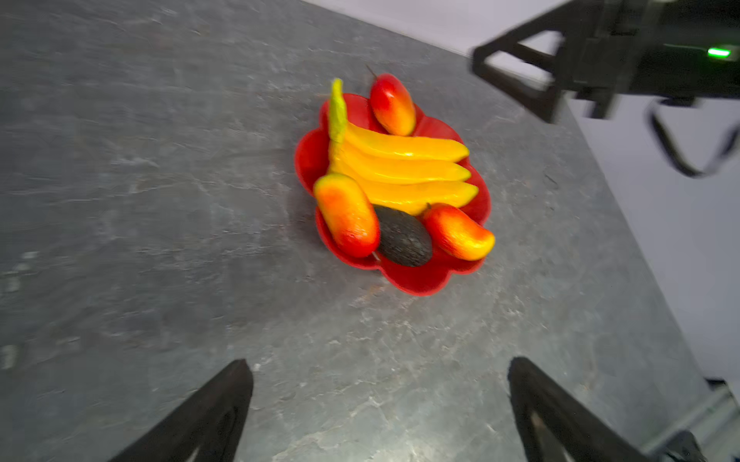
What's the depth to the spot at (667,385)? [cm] 44.2 cm.
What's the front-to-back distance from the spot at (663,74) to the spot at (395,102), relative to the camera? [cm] 17.0 cm.
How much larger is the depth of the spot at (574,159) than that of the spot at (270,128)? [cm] 28.6 cm.
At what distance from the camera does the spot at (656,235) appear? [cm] 56.5 cm.
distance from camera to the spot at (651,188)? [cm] 57.5 cm.
